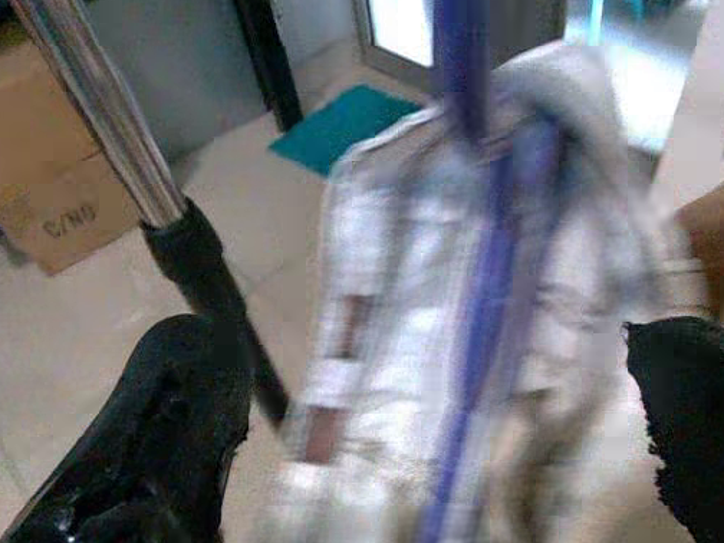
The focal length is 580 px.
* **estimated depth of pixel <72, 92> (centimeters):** 20.6
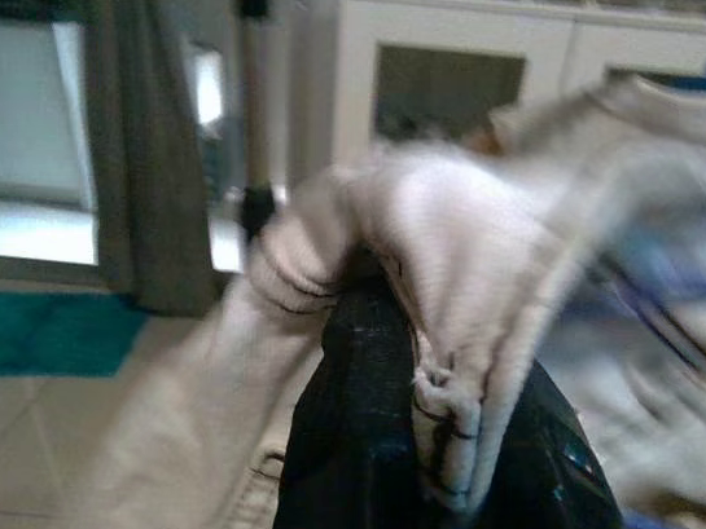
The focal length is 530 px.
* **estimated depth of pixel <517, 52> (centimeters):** 84.6
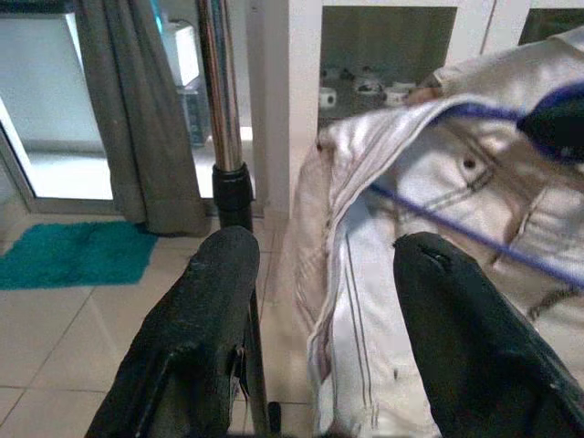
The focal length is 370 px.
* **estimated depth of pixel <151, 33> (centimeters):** 89.0
